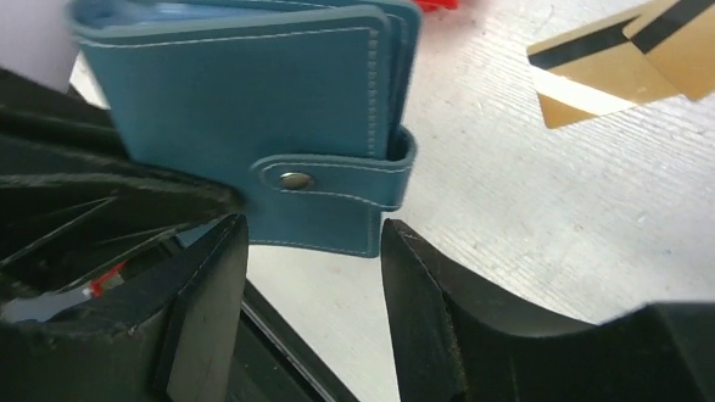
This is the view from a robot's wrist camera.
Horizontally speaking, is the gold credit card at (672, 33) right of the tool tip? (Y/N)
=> Y
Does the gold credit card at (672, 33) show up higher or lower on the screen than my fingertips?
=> higher
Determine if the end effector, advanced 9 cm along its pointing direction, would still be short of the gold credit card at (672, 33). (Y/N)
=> Y
